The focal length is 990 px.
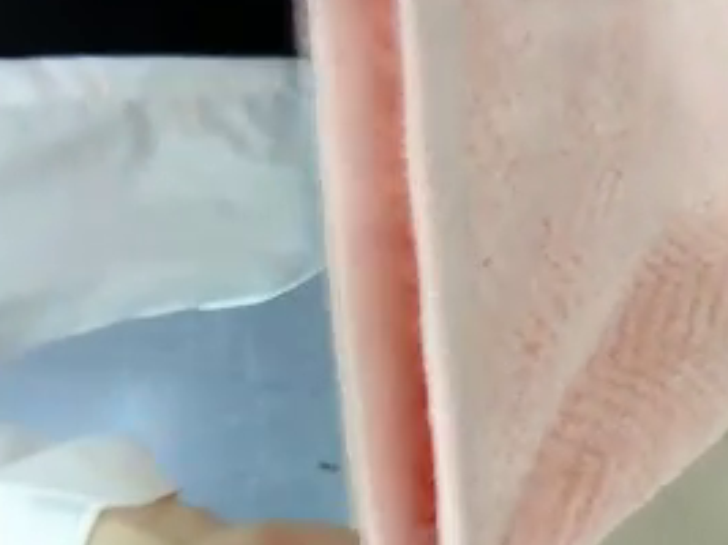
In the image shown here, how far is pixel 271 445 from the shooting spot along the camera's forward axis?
1.960m

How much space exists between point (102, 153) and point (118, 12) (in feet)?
0.267

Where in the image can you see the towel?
(576, 69)

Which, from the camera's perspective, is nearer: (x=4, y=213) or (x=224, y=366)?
(x=4, y=213)

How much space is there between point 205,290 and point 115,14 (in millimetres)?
214

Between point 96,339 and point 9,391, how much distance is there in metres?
0.425

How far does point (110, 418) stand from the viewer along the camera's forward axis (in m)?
2.228

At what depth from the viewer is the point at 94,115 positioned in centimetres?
54.7

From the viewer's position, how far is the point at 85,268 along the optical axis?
588 millimetres

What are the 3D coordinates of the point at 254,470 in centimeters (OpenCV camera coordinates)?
(-23.0, 39.9, 199.7)

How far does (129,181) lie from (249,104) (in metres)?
0.100

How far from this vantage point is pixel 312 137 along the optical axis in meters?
0.689

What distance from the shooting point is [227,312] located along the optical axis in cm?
196.0

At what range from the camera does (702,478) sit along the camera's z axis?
0.570 m

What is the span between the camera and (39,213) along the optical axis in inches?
21.36

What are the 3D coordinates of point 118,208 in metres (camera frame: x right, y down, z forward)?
(-0.149, -0.039, 0.589)
